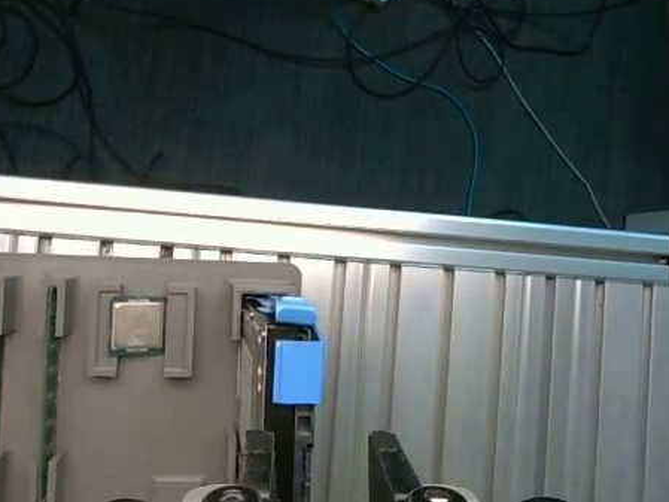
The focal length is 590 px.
How far away does the processor chip seen at x=137, y=326 sit from the point where this was shot?
A: 81.3 cm
B: 37.1 cm
C: 16.9 cm
B: 37.1 cm
How far away does the slatted metal table seen at x=490, y=396 sit from the point where this was shot?
A: 43.8 cm
B: 91.4 cm
A: 43.8 cm
How far away does the disk seen at x=292, y=396 sit from the point where this was shot?
A: 4.5 cm
B: 24.8 cm
C: 7.9 cm
D: 14.0 cm
B: 24.8 cm
How far away does the surface at x=125, y=248 sit from the point where this was shot?
A: 298.9 cm
B: 76.5 cm
C: 38.7 cm
D: 151.2 cm
C: 38.7 cm
How far away does the grey holder tray seen at x=189, y=455 sit from the point where this was shot?
A: 62.0 cm
B: 38.5 cm
B: 38.5 cm
How far away does the surface at x=638, y=175 sit from the point where this was shot?
A: 1347.1 cm
B: 633.6 cm
C: 140.1 cm
D: 298.0 cm
C: 140.1 cm
depth of the surface at x=631, y=394
A: 30.2 cm
B: 45.9 cm
B: 45.9 cm
